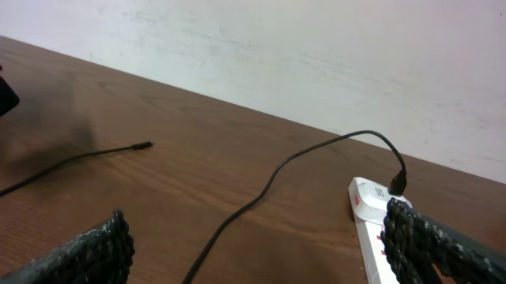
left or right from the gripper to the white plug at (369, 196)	right
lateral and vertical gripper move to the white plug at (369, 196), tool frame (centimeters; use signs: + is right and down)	[14.9, 12.8]
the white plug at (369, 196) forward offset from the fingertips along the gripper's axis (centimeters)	19.4
